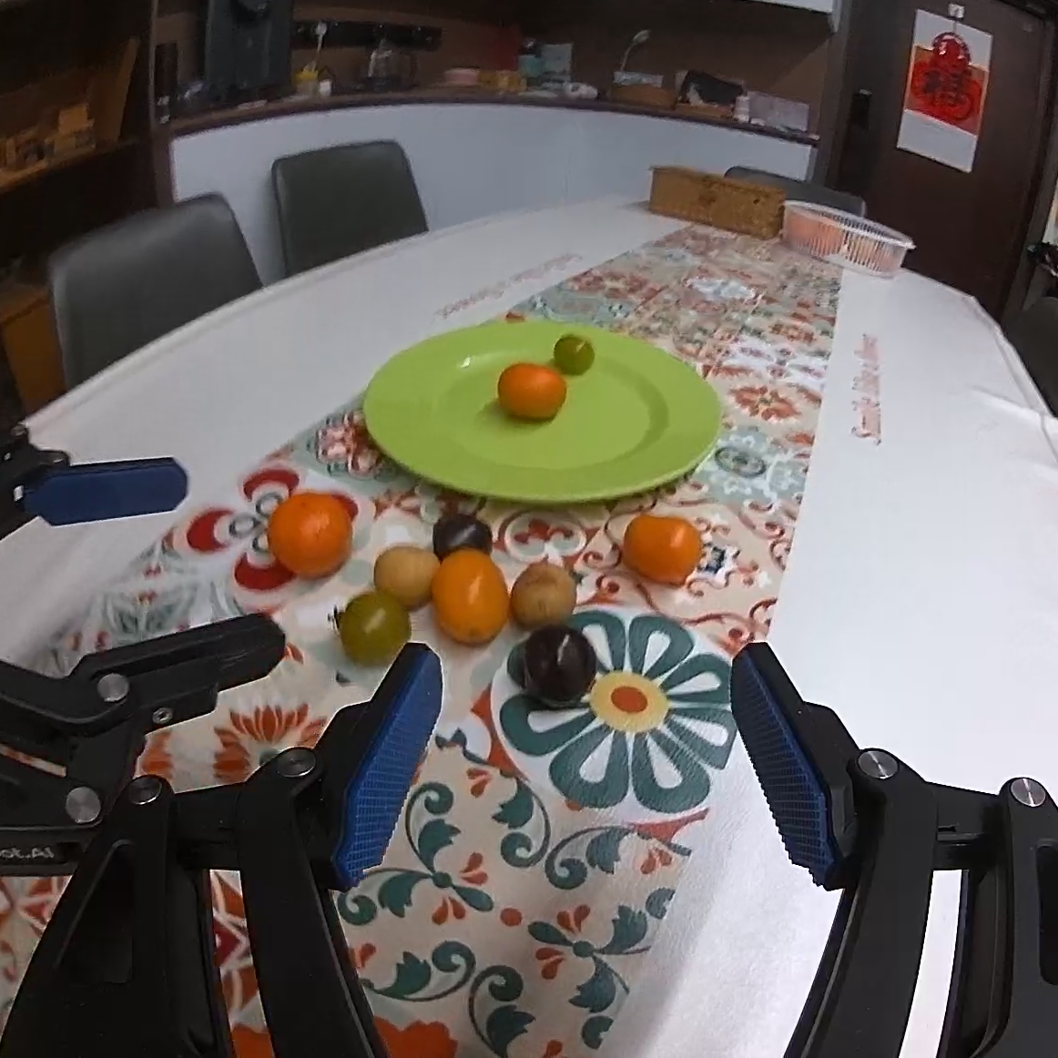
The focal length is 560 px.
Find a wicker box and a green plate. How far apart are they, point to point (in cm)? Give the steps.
Wicker box: pixel (681, 192), depth ≈ 96.7 cm
Green plate: pixel (641, 419), depth ≈ 35.1 cm
Difference in the image plane ≈ 57.0 cm
Depth difference = 96.7 - 35.1 = 61.6 cm
Straight-line distance = sqrt(difference in the image plane^2 + depth difference^2) = sqrt(57.0^2 + 61.6^2) = 83.9 cm
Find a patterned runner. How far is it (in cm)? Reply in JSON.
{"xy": [504, 924], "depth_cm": 13.4}
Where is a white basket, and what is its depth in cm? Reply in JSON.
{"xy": [839, 238], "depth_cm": 84.2}
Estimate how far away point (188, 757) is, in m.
0.156
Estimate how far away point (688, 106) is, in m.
1.720
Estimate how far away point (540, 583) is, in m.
0.215
